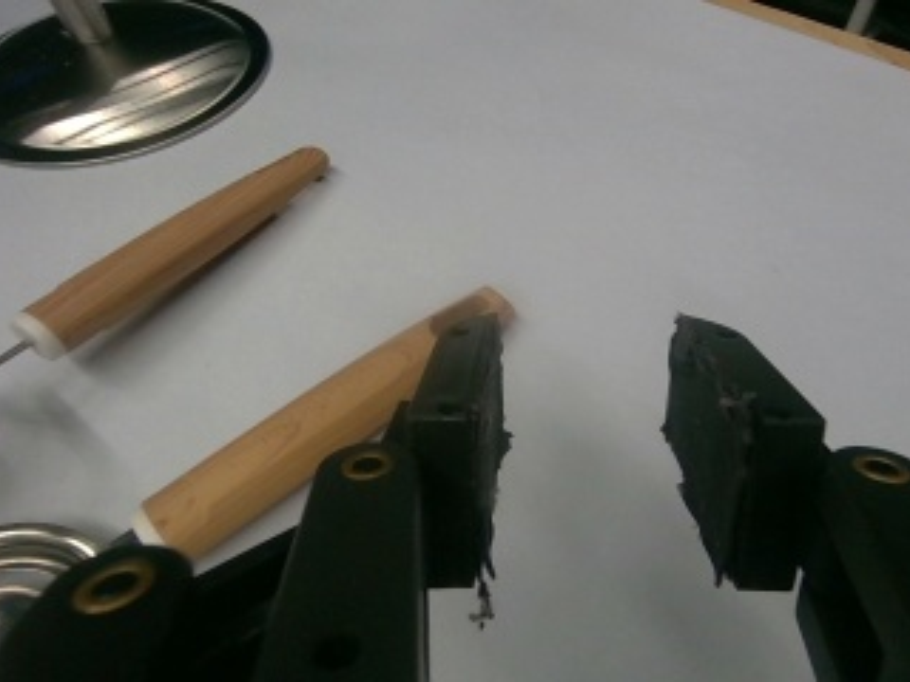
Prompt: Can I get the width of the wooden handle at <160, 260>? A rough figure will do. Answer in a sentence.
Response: The estimated width of the wooden handle at <160, 260> is 2 cm.

